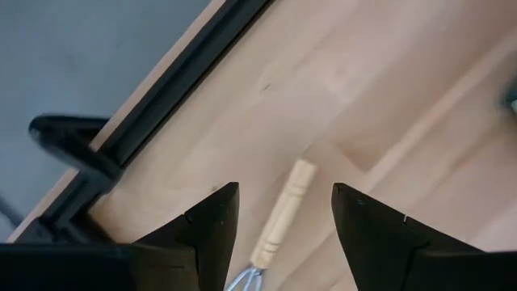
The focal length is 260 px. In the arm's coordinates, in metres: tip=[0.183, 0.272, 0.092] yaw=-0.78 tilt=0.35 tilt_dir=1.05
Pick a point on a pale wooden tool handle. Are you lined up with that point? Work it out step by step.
Pale wooden tool handle: at (304, 170)
Spot straight below the gripper: (285, 170)
Gap right in the image: about 0.015 m
Gap up in the image: about 0.001 m
Image right, in the arm's axes = (cos(yaw), sin(yaw)) = (cos(-0.78), sin(-0.78)) = (0.711, -0.703)
Image up, in the arm's axes = (-sin(yaw), cos(yaw)) = (0.703, 0.711)
Move = gap right * image right + gap up * image up = 0.015 * (0.711, -0.703) + 0.001 * (0.703, 0.711) = (0.011, -0.010) m
New position = tip + move = (0.183, 0.272) + (0.011, -0.010) = (0.194, 0.262) m
Length of the move = sqrt(0.011^2 + (-0.010)^2) = 0.015 m
Lined up (within 0.02 m)? 0.015 < 0.02, so yes
